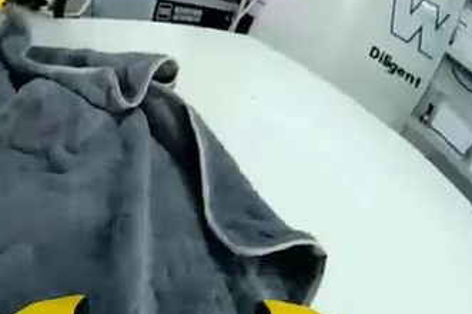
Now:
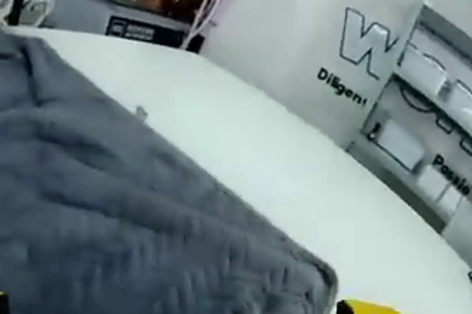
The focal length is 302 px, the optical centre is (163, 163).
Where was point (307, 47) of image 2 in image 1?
[356, 25]
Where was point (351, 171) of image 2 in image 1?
[413, 162]
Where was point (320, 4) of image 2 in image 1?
out of view
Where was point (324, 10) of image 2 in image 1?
out of view
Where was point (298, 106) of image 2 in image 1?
[352, 86]
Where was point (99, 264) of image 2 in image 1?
[188, 298]
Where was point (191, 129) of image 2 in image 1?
[262, 125]
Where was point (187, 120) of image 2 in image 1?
[256, 115]
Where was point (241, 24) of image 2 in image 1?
[290, 3]
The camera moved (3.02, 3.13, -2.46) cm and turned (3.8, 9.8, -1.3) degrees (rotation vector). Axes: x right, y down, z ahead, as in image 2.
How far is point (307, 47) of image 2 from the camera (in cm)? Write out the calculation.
Match in image 1: (356, 25)
Lens distortion: too large to triangulate
Depth by eye ~ 233.0 cm
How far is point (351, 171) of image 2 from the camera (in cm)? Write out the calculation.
Match in image 1: (413, 162)
Lens distortion: too large to triangulate
Depth by eye ~ 73.1 cm
